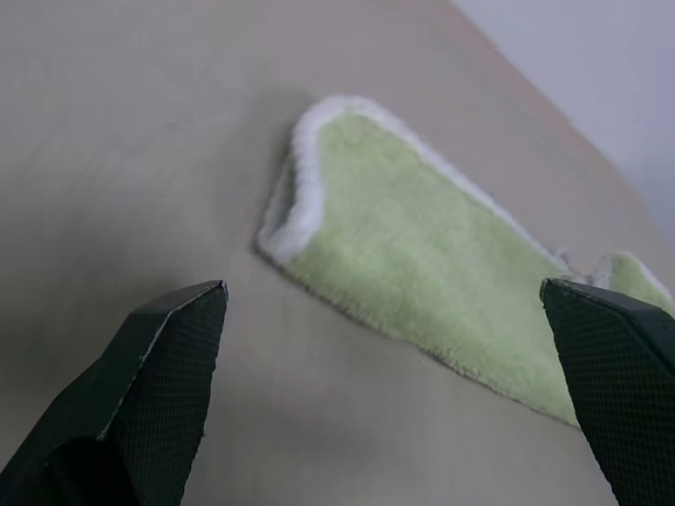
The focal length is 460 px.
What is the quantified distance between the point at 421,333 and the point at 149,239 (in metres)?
0.105

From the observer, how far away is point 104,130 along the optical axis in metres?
0.136

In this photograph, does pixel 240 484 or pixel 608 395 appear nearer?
pixel 608 395

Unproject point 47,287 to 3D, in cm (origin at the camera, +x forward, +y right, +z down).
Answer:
(10.4, -6.6, 0.8)

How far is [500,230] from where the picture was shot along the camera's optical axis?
0.915 ft

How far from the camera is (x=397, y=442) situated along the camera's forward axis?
14.8cm

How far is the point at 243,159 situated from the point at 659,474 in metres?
0.146

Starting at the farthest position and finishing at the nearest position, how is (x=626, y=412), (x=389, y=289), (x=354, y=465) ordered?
(x=389, y=289) → (x=354, y=465) → (x=626, y=412)

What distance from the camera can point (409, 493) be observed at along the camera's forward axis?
0.141 metres

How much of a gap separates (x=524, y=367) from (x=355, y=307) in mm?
99

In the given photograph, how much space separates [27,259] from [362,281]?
0.340ft

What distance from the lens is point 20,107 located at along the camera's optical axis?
12.2 centimetres

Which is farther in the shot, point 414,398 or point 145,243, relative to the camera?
point 414,398

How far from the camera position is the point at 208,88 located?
176mm

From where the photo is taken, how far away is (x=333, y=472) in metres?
0.127

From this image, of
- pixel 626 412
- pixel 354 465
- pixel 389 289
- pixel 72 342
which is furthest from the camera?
pixel 389 289

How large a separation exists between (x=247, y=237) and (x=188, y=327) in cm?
7.2

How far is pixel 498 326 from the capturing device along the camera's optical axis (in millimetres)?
213

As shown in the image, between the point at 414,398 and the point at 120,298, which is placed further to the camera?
the point at 414,398

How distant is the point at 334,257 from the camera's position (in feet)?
0.542

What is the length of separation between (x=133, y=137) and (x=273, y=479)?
0.349 ft

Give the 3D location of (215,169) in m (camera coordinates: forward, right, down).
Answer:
(0.156, -0.041, -0.028)

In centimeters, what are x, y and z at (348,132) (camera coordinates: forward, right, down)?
(21.5, 0.5, -5.6)
